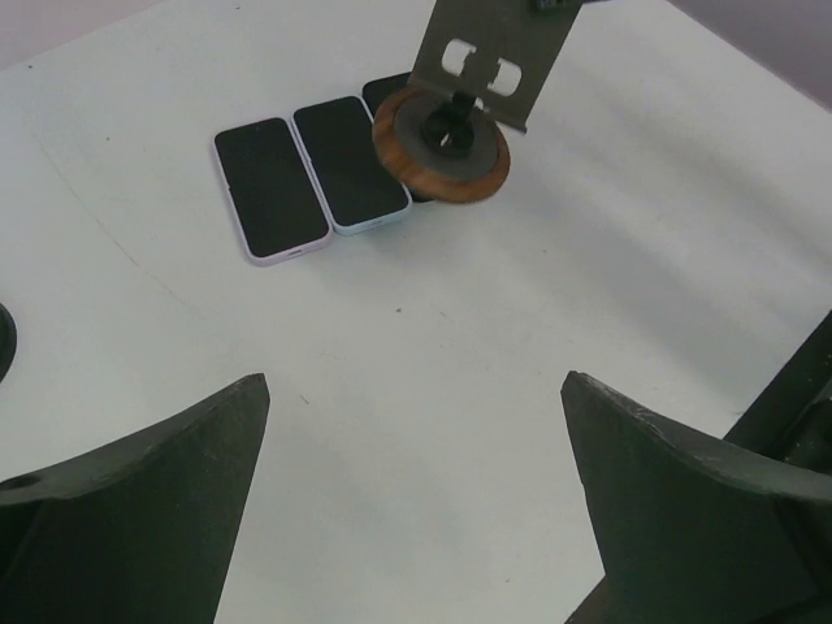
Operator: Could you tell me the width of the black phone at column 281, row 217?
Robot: 72 millimetres.
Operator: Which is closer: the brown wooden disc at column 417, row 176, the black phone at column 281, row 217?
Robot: The brown wooden disc.
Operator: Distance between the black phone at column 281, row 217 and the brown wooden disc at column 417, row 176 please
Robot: 181 millimetres.
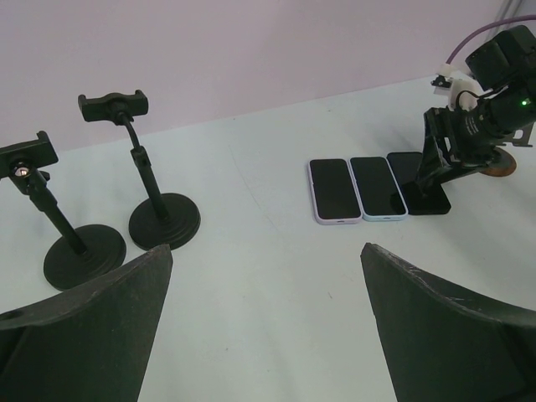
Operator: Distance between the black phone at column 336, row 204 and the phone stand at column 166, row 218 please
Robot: 276 millimetres.
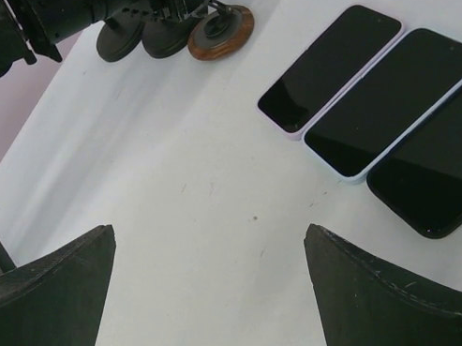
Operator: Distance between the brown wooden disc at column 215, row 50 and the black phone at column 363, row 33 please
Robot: 185 millimetres.
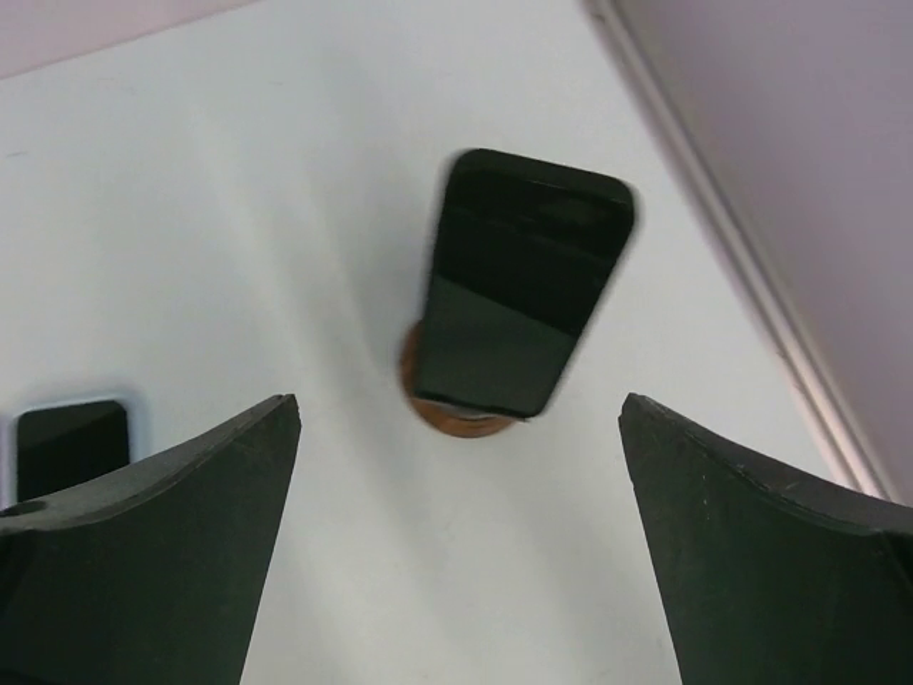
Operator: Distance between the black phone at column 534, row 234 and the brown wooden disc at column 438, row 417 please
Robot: 180 millimetres.
